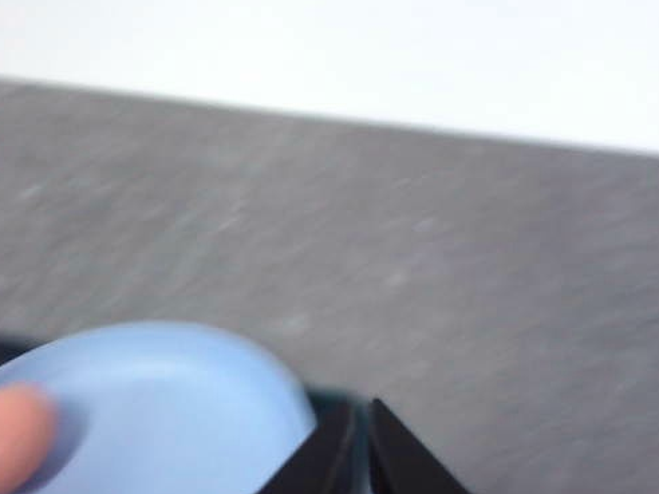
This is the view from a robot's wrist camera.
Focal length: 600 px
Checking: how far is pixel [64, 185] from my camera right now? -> 0.567 m
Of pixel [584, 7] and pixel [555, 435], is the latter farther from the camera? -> Nope
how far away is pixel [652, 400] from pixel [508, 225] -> 0.206 m
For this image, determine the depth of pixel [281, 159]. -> 0.622 m
